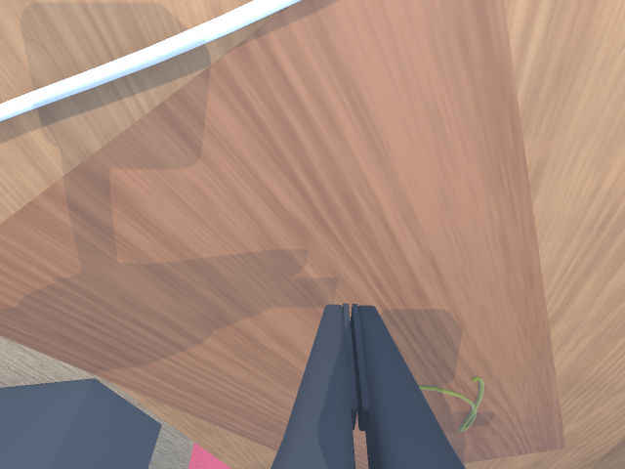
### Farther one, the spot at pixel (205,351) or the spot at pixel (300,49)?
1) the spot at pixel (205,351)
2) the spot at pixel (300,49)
1

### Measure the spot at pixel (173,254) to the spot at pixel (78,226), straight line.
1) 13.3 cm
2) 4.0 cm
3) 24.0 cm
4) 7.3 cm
2

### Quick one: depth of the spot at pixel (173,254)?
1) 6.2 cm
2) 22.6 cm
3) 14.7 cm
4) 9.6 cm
3

